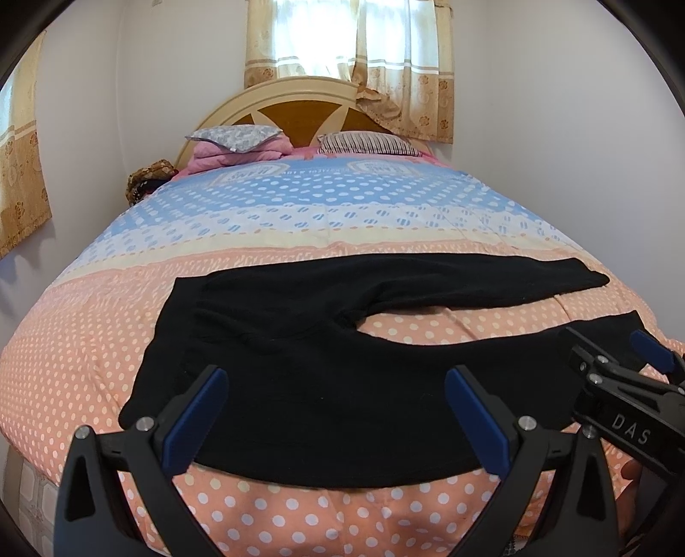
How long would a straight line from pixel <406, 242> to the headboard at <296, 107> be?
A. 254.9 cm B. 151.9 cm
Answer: B
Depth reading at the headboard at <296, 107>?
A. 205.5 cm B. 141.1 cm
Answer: B
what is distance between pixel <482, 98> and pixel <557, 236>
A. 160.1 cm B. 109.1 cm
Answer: A
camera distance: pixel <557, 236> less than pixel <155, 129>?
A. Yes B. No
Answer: A
